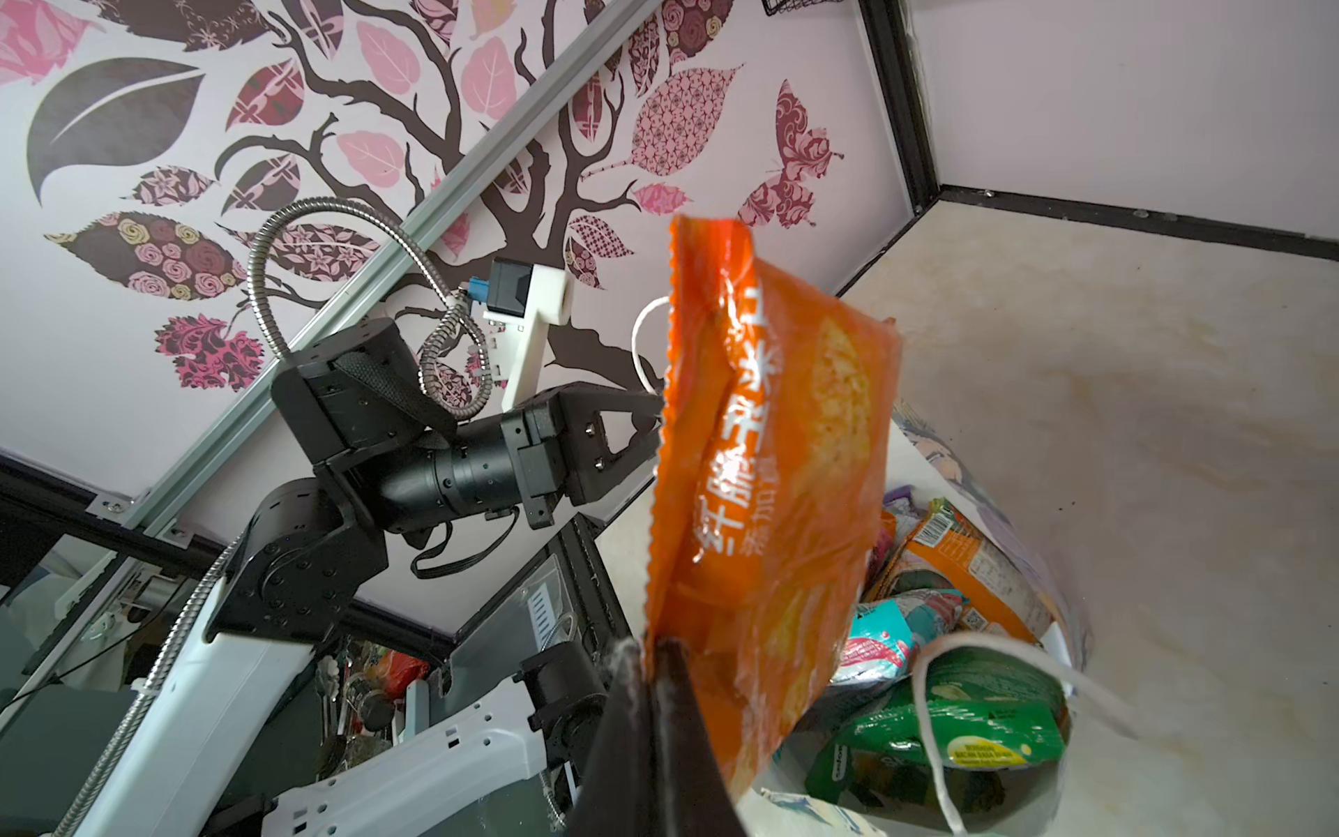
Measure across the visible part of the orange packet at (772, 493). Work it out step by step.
True size ≈ 9.9 cm
Edges: (753, 779), (787, 274)
Size in pixels = √((787 − 753)² + (779 − 274)²) = 506 px
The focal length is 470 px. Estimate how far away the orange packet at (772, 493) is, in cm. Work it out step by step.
Depth = focal length × true size / size in pixels = 470 × 9.9 / 506 = 9.2 cm
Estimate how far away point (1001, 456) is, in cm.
45.4
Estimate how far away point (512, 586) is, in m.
0.75
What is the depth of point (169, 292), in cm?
45.3
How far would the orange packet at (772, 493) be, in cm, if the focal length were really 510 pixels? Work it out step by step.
Depth = focal length × true size / size in pixels = 510 × 9.9 / 506 = 10.0 cm
